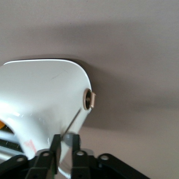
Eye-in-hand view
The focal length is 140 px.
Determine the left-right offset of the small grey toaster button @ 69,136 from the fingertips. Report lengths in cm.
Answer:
Should be 0.1cm right.
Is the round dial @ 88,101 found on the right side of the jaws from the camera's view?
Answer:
yep
